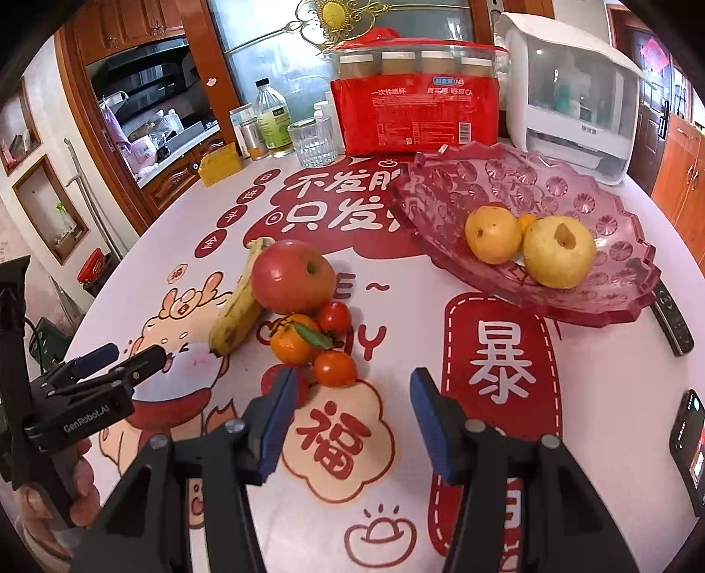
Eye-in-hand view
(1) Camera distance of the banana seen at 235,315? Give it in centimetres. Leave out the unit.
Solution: 21.7
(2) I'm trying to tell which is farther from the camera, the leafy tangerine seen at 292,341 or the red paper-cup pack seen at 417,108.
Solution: red paper-cup pack
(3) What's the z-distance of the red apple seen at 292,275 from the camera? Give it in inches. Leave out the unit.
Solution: 7.8
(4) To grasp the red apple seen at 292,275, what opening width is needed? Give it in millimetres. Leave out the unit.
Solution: 71
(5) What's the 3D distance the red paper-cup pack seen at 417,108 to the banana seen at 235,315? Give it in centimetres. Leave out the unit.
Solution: 40.9
